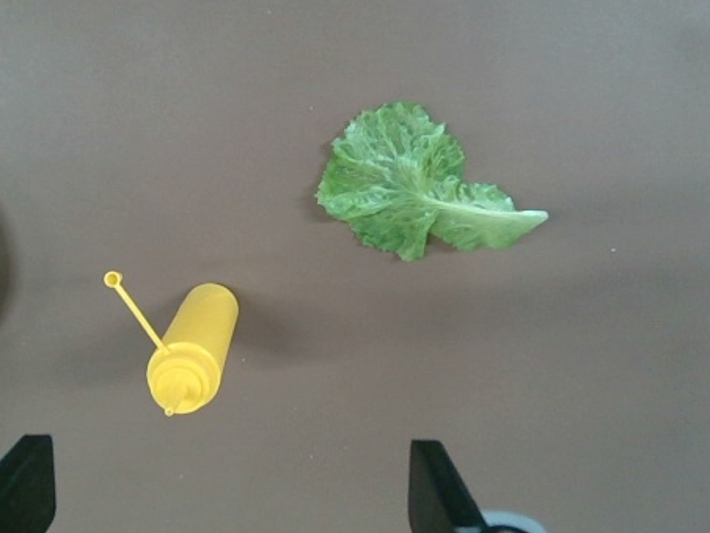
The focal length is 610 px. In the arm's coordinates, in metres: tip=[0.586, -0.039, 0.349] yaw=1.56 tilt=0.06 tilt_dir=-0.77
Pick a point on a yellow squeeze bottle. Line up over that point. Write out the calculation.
Yellow squeeze bottle: pixel (187, 362)
Spot straight below the gripper: (278, 235)
Error right in the picture ≈ -0.053 m
Error up in the picture ≈ -0.055 m
Picture right, in the arm's axes = (cos(yaw), sin(yaw)) = (cos(1.56), sin(1.56)) = (0.011, 1.000)
Picture up, in the arm's axes = (-sin(yaw), cos(yaw)) = (-1.000, 0.011)
Move = error right × picture right + error up × picture up = -0.053 × (0.011, 1.000) + (-0.055) × (-1.000, 0.011) = (0.054, -0.054) m
New position = tip + move = (0.586, -0.039) + (0.054, -0.054) = (0.640, -0.093) m
Distance to move = √(0.054² + (-0.054)²) = 0.076 m
Lined up before moving (within 0.02 m)? 0.076 ≥ 0.02, so no
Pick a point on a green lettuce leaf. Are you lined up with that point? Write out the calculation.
Green lettuce leaf: pixel (393, 183)
Spot straight below the gripper: (278, 235)
Error right in the picture ≈ 0.093 m
Error up in the picture ≈ 0.044 m
Picture right, in the arm's axes = (cos(yaw), sin(yaw)) = (cos(1.56), sin(1.56)) = (0.011, 1.000)
Picture up, in the arm's axes = (-sin(yaw), cos(yaw)) = (-1.000, 0.011)
Move = error right × picture right + error up × picture up = 0.093 × (0.011, 1.000) + 0.044 × (-1.000, 0.011) = (-0.043, 0.093) m
New position = tip + move = (0.586, -0.039) + (-0.043, 0.093) = (0.543, 0.054) m
Distance to move = √((-0.043)² + 0.093²) = 0.102 m
Lined up (within 0.02 m)? 0.102 ≥ 0.02, so no
